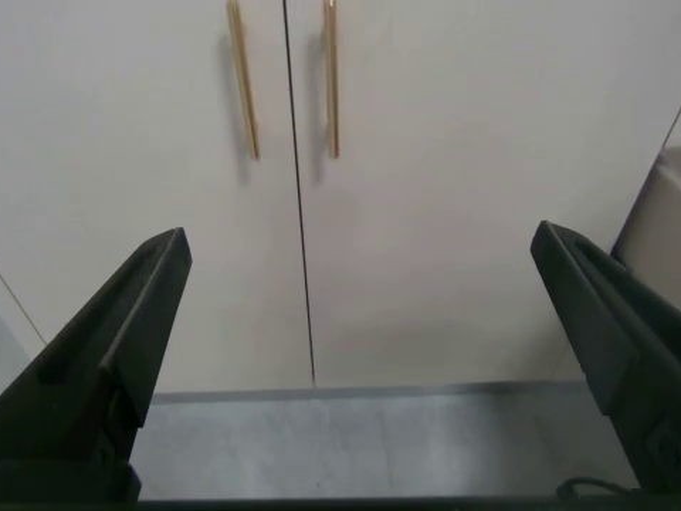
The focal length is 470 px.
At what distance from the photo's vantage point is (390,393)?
849 millimetres

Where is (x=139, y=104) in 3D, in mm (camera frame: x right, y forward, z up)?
(-192, 436, 144)

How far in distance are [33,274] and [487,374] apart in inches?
26.73

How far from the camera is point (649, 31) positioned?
43.3 centimetres

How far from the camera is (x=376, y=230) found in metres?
0.56

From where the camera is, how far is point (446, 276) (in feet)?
2.03

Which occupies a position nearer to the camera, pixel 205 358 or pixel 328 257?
pixel 328 257

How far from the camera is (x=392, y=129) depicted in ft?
1.56

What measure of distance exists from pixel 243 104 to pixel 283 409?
0.59 meters

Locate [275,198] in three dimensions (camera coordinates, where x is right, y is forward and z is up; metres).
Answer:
(-0.073, 0.519, 0.065)

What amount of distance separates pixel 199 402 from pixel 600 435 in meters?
0.71

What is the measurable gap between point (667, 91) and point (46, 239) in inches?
27.24

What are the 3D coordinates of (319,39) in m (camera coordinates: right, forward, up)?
(-0.019, 0.412, 0.192)

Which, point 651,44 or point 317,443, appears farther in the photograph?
point 317,443

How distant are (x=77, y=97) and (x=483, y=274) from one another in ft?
1.67

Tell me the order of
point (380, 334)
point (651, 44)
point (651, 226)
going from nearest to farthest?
1. point (651, 44)
2. point (651, 226)
3. point (380, 334)

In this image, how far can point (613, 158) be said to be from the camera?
521 millimetres

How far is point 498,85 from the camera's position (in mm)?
456

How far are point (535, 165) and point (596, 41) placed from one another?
131 mm

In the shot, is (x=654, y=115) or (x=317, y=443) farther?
(x=317, y=443)

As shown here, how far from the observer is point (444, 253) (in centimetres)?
59.3

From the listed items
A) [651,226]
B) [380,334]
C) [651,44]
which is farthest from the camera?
[380,334]

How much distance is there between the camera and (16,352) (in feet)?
2.07
